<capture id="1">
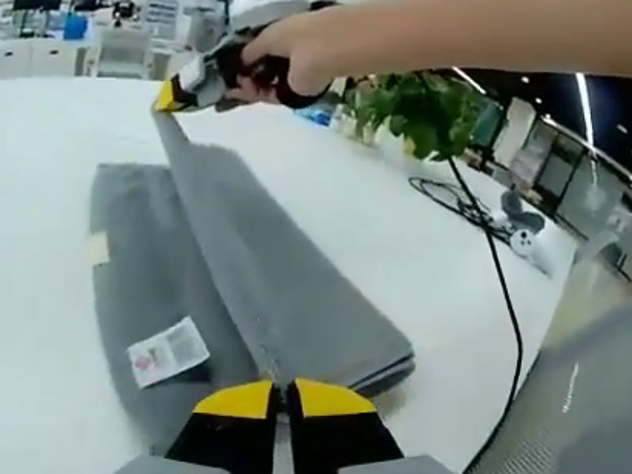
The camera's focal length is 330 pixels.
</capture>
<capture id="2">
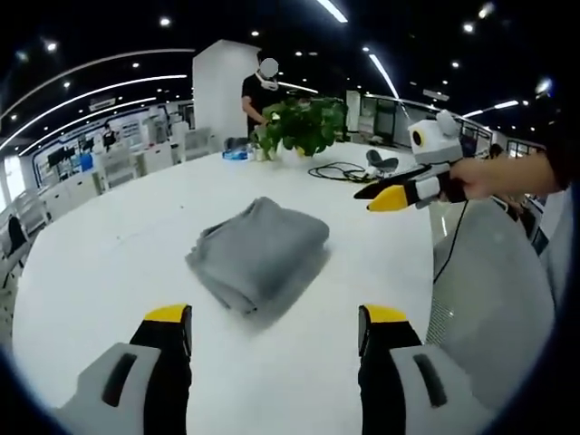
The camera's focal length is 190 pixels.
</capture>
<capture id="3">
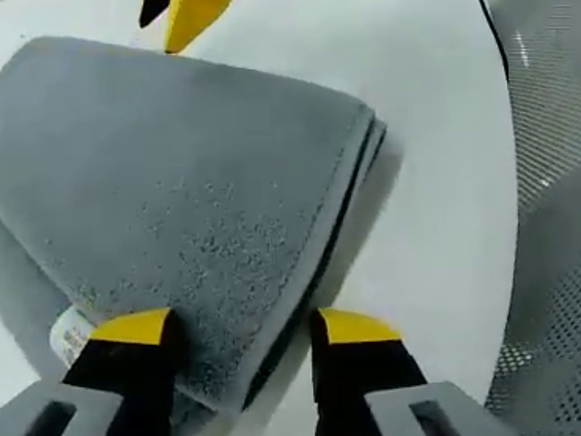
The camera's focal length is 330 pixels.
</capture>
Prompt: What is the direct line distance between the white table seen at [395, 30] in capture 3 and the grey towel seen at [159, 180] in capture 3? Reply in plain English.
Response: Straight-line distance, the white table seen at [395, 30] in capture 3 to the grey towel seen at [159, 180] in capture 3: 22.7 centimetres.

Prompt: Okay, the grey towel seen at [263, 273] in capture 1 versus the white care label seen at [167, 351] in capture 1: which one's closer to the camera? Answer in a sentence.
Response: For the grey towel seen at [263, 273] in capture 1 versus the white care label seen at [167, 351] in capture 1, closer to the camera is the white care label.

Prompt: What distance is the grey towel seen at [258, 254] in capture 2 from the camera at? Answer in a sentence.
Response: From where the picture was taken, the grey towel seen at [258, 254] in capture 2 is about 27.3 centimetres away.

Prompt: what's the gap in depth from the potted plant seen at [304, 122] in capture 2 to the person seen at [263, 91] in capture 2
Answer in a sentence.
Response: The additional distance from the camera to the person seen at [263, 91] in capture 2, beyond the potted plant seen at [304, 122] in capture 2, is 79.9 centimetres.

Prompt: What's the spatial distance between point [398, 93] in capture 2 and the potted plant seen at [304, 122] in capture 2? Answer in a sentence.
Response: In the real scene, point [398, 93] in capture 2 and the potted plant seen at [304, 122] in capture 2 are separated by 610.5 centimetres, point to point.

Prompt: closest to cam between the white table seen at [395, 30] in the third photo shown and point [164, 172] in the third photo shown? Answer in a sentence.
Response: Between the white table seen at [395, 30] in the third photo shown and point [164, 172] in the third photo shown, the lens is nearest to point [164, 172] in the third photo shown.

